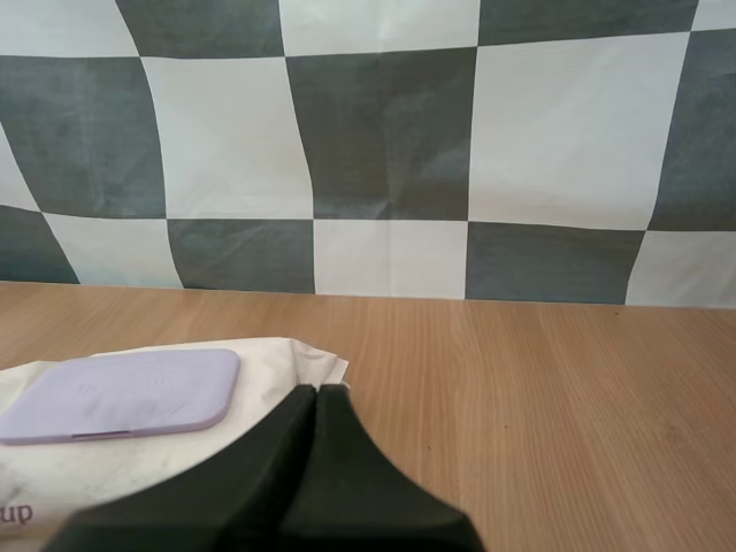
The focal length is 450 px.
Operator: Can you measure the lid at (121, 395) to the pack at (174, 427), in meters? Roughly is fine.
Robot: 0.04 meters
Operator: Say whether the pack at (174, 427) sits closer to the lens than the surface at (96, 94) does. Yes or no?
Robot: Yes
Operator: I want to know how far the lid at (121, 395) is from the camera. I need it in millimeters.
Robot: 228 millimeters
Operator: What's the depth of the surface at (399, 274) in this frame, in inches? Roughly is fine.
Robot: 18 inches
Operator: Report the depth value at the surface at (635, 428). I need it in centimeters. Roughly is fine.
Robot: 30 centimeters
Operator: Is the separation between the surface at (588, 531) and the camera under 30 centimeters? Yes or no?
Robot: Yes
